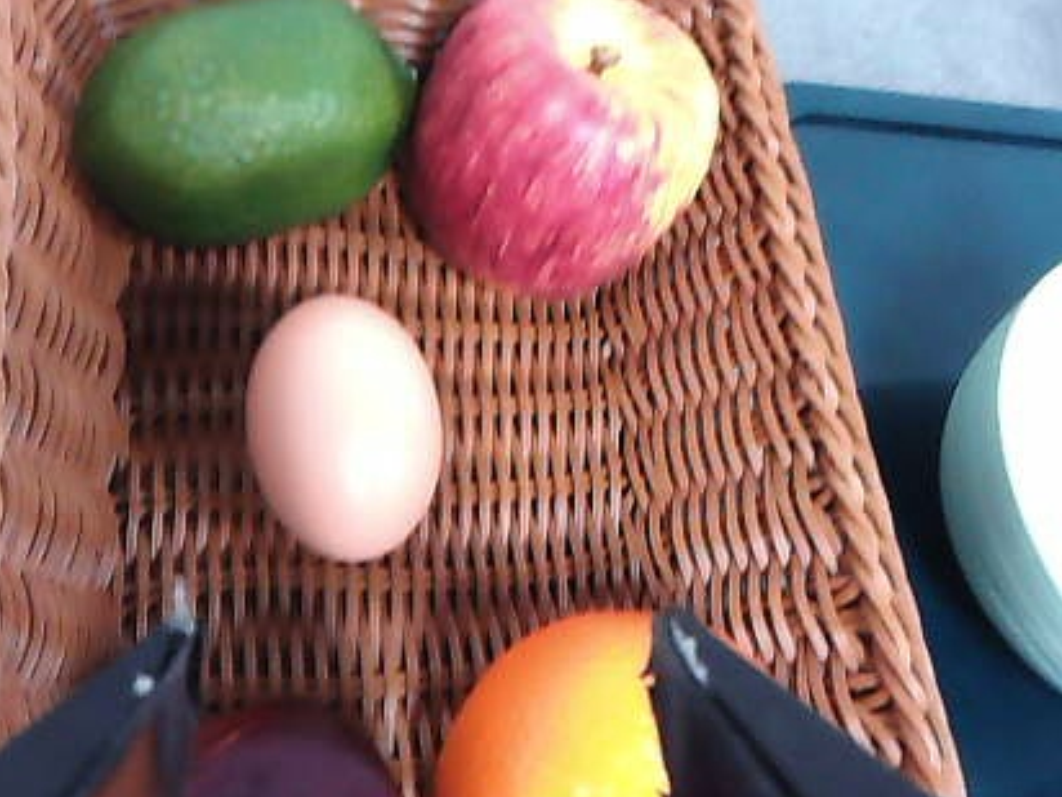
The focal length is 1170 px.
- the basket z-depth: 302 mm
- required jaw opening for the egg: 42 mm
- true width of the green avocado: 52 mm
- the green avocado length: 79 mm
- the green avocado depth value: 253 mm
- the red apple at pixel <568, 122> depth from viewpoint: 257 mm
